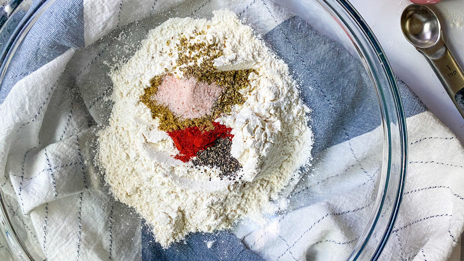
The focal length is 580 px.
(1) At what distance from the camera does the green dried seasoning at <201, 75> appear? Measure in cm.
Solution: 37.0
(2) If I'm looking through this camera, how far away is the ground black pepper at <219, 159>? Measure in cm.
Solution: 37.8
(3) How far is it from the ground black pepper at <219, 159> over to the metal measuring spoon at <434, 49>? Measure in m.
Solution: 0.160
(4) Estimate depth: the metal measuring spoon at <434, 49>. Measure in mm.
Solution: 385
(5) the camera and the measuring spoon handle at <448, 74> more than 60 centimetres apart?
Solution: Nope
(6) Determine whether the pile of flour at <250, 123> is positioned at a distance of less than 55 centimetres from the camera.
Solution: Yep
